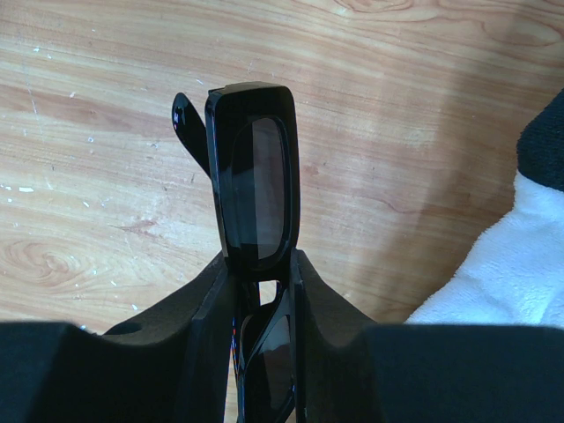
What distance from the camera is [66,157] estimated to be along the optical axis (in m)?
0.227

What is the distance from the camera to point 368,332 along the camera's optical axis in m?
0.035

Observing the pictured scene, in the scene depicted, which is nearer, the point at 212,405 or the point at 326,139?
the point at 212,405

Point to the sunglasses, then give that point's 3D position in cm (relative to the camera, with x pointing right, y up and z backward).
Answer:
[254,189], at (-0.9, 0.7, -11.9)

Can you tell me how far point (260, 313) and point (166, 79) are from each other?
15.0cm

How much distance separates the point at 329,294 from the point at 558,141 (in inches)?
4.47

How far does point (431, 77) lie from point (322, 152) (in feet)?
0.244

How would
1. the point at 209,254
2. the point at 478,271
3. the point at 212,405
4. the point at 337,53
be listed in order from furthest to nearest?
the point at 209,254
the point at 337,53
the point at 478,271
the point at 212,405

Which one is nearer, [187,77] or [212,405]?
[212,405]

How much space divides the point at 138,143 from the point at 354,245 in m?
0.146

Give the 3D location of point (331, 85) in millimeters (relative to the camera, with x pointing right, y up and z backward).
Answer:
(28, 72, -216)

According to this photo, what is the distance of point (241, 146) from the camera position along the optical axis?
0.115 metres

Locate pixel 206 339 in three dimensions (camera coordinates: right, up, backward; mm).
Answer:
(-17, -28, -84)

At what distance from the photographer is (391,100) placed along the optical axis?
0.713 feet

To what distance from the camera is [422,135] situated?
222 mm

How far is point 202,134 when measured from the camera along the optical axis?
0.390ft

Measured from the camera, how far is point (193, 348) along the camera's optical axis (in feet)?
0.236

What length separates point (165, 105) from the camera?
219 millimetres

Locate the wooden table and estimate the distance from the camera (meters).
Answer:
(40,176), 0.230 meters
